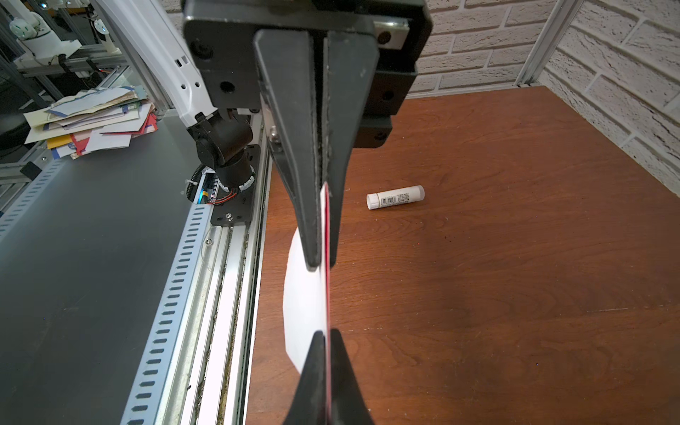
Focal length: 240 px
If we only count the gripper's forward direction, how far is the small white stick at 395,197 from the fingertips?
310 mm
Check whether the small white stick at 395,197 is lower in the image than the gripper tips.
no
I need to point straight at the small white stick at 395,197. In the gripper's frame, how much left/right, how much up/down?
123 mm right and 82 mm down
